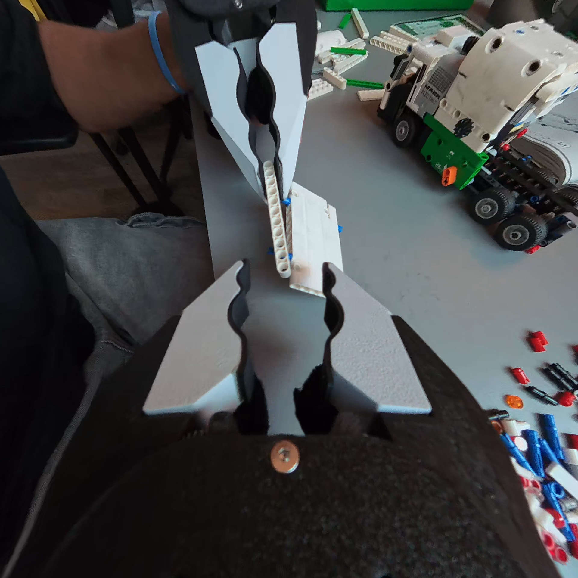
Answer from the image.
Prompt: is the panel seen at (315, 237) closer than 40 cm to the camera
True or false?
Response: True

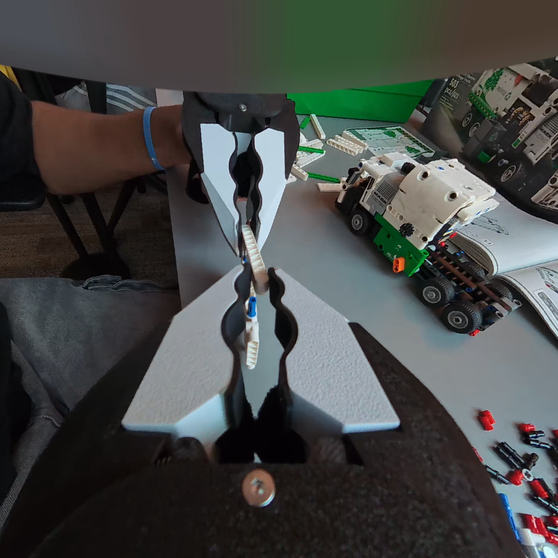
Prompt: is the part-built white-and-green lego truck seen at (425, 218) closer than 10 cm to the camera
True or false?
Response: False

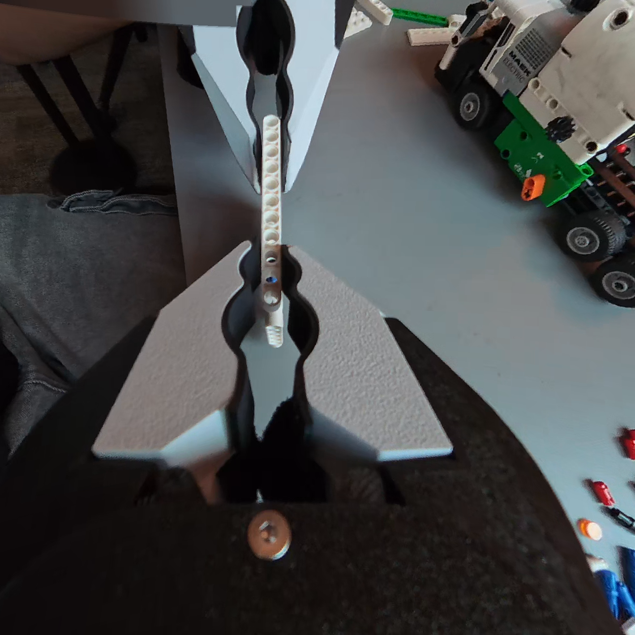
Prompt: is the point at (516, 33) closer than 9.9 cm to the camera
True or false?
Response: False

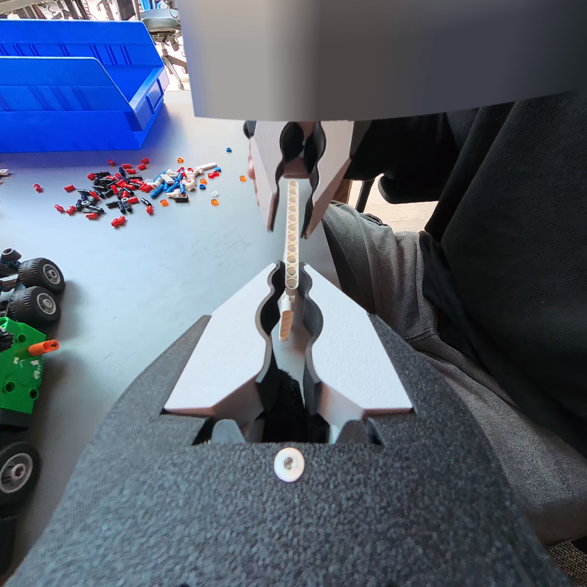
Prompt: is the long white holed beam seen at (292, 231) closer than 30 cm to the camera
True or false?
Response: True

